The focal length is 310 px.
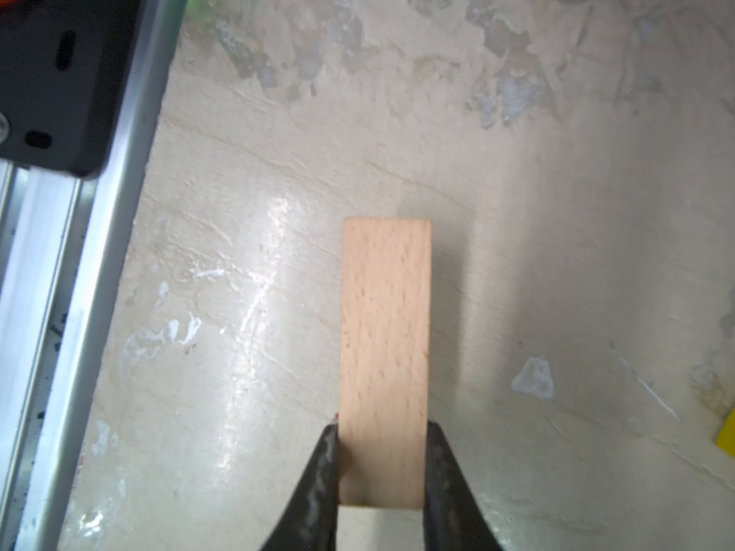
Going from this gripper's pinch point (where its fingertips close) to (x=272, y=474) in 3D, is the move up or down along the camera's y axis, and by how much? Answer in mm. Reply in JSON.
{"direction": "down", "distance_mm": 27}

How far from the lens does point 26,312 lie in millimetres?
138

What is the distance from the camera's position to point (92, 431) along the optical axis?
13.4cm

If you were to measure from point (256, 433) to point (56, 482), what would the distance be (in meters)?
0.087

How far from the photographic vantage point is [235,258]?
0.432ft

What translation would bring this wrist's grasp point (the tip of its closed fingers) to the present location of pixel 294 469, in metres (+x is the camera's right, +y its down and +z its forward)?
(-0.032, 0.025, 0.034)

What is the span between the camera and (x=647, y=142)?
0.124 m

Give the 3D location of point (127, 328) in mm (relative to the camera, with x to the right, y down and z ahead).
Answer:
(-99, 20, 134)

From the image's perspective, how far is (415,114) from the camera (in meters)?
0.129

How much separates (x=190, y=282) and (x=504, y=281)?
0.130 meters

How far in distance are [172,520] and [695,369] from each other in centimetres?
22.1

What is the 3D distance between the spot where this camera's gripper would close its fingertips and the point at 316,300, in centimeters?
5.8

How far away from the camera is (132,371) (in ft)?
0.438

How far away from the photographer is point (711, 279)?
122 millimetres

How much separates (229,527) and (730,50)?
27.8 cm

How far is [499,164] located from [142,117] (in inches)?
5.97

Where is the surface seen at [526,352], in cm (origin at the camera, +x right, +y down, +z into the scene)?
(6.5, 2.9, 12.5)

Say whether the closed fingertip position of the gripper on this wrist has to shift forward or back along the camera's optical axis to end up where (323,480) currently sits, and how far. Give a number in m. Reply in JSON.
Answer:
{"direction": "back", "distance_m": 0.026}

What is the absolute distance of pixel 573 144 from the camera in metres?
0.125

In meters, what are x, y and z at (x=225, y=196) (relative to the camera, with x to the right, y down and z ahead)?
(-0.059, -0.031, 0.132)

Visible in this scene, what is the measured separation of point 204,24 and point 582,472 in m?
0.235

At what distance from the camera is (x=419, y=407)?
8.4cm
